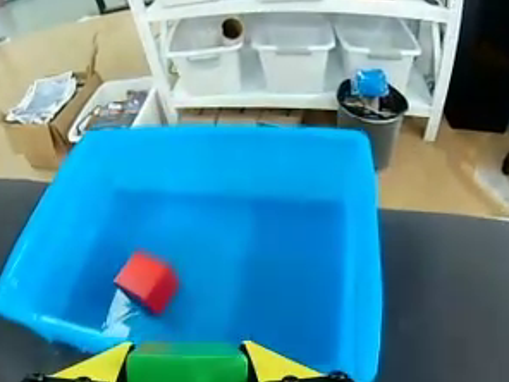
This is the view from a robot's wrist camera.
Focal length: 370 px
Judging by the image, how wide do you think the red cube at <148, 283> is, in centimetres? Round it.
About 4 cm.
Which one is more distant from the lens: the blue plastic box at <260, 214> or the red cube at <148, 283>?
The more distant is the blue plastic box.
Determine the distance from the red cube at <148, 283> to the blue plastic box at <260, 214>. (Unit: centimetres) Round it.
That's roughly 11 cm.
